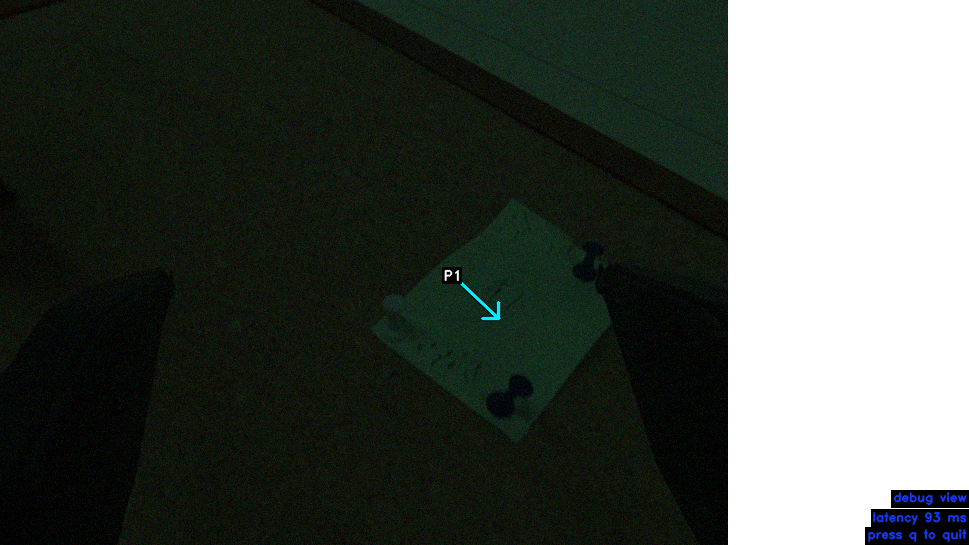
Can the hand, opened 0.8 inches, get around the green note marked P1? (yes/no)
no

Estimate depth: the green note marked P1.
7.3 inches

